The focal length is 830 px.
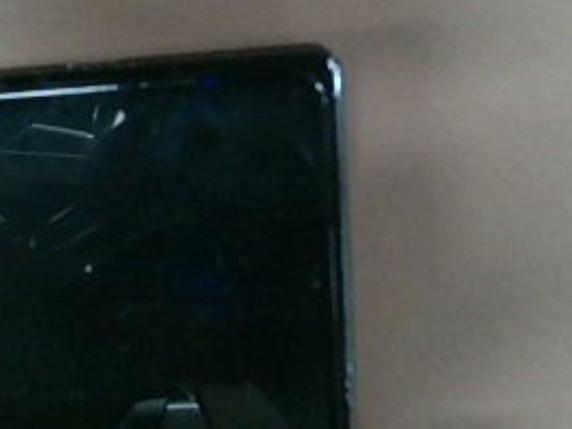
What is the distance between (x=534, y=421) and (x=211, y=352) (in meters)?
0.065

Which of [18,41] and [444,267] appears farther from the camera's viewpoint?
[444,267]

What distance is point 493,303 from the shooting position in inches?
5.75

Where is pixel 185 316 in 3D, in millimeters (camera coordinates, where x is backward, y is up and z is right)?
(-124, -15, -15)

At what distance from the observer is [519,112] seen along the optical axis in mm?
135

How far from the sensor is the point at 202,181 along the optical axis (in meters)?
0.117

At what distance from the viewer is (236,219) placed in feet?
0.392

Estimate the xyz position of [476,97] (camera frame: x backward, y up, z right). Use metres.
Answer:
(-0.133, 0.019, 0.030)

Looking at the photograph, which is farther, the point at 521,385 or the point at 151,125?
the point at 521,385

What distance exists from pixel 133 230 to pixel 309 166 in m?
0.027

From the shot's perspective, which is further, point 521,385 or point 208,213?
point 521,385

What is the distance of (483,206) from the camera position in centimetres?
14.0

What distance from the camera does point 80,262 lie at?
0.120m

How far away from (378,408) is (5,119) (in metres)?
0.082

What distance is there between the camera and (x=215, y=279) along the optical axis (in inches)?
4.81

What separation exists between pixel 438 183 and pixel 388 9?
1.16 inches

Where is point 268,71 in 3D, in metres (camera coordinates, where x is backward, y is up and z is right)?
(-0.114, 0.020, -0.003)

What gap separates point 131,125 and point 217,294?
1.11 inches

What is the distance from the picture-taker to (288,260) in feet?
0.401

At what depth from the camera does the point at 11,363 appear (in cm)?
12.4

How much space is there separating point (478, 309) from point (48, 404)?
73mm
